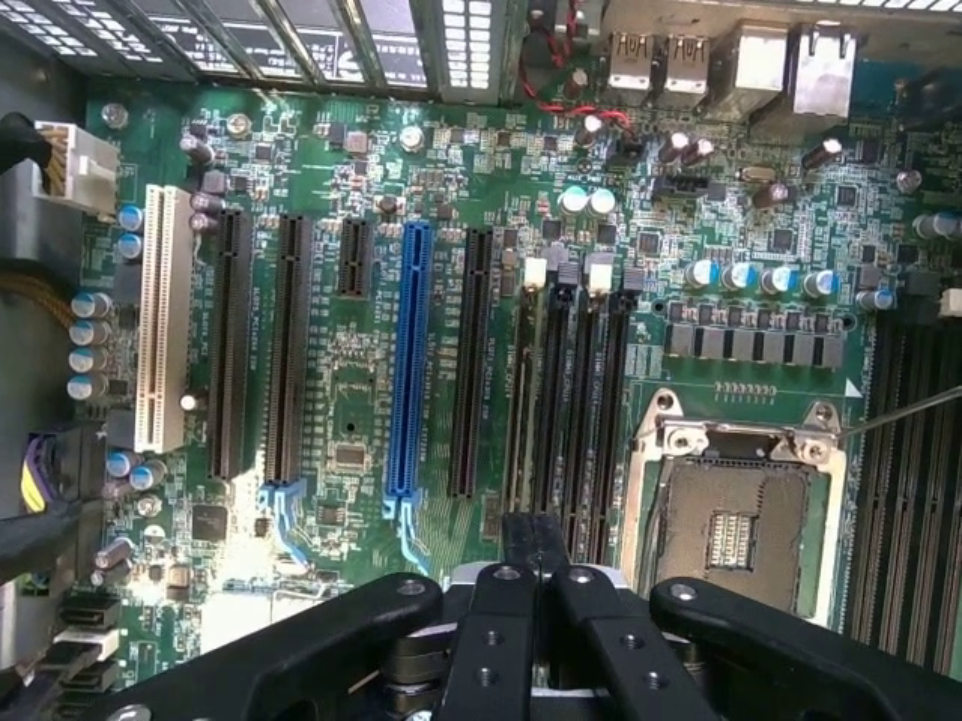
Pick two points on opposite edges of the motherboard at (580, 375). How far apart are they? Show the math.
True size ≈ 26.9 cm
Edges: (77, 383), (870, 371)
Size in the image = √((870 - 77)² + (383 - 371)²) = 793 px
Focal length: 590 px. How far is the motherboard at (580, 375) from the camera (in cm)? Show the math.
Distance = focal length × true size / size in the image = 590 × 26.9 / 793 = 20.0 cm
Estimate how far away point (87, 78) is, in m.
0.196
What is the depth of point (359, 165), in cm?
19.8
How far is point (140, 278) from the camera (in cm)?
19.4
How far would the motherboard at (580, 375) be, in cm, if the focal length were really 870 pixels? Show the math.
Distance = focal length × true size / size in the image = 870 × 26.9 / 793 = 29.5 cm
